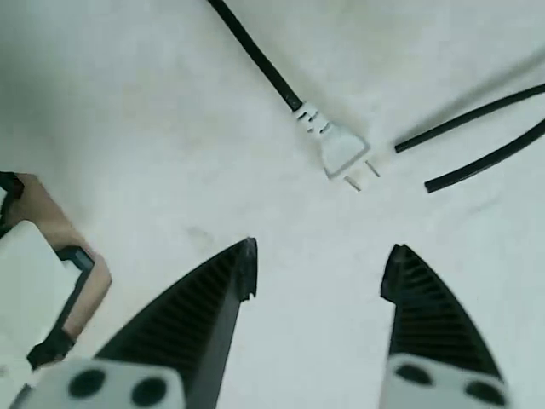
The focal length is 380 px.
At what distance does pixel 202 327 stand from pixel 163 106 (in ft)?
0.383

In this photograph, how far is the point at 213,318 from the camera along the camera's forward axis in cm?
9.6

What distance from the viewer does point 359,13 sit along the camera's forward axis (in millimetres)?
160

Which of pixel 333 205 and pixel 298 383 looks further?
pixel 298 383

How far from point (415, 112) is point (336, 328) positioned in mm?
137

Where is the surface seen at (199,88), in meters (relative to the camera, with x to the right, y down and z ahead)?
(-0.036, -0.052, 0.173)

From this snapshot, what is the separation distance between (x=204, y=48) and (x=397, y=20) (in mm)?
82

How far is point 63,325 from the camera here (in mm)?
227

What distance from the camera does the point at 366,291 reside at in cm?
22.7

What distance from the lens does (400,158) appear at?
19.0cm

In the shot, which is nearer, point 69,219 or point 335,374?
point 69,219

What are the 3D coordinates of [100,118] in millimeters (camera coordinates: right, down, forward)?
(-83, -40, 178)

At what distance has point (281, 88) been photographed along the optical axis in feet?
0.563

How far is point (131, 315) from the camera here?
0.755ft

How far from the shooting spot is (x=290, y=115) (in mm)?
179

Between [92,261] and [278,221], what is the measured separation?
10.5cm

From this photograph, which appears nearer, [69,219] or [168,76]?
[168,76]

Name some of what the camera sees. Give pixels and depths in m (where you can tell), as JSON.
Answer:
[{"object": "cord", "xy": [256, 51]}, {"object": "white plug", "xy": [340, 152], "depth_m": 0.188}, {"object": "prongs", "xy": [352, 183], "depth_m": 0.195}]
